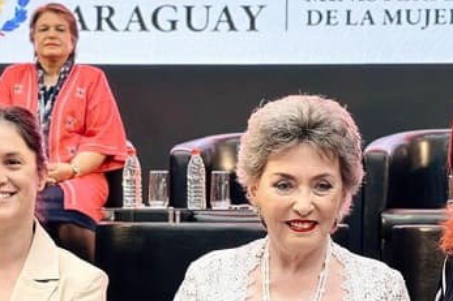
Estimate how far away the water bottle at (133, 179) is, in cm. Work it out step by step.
Edges: (130, 141), (132, 208)
True size ≈ 37.1 cm
Size in the image = √((132 - 130)² + (208 - 141)²) = 67 px
Focal length ≈ 1070 px
Distance from the camera = focal length × true size / size in the image = 1070 × 37.1 / 67 = 592.5 cm
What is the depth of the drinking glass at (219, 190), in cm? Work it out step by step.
Edges: (220, 170), (220, 210)
True size ≈ 20.5 cm
Size in the image = 210 - 170 = 40 px
Distance from the camera = focal length × true size / size in the image = 1070 × 20.5 / 40 = 548.4 cm
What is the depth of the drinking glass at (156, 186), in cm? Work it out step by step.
Edges: (158, 170), (158, 208)
True size ≈ 19.6 cm
Size in the image = 208 - 170 = 38 px
Distance from the camera = focal length × true size / size in the image = 1070 × 19.6 / 38 = 551.9 cm
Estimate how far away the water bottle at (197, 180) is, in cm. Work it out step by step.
Edges: (195, 149), (196, 211)
True size ≈ 34.2 cm
Size in the image = √((196 - 195)² + (211 - 149)²) = 62 px
Distance from the camera = focal length × true size / size in the image = 1070 × 34.2 / 62 = 590.2 cm
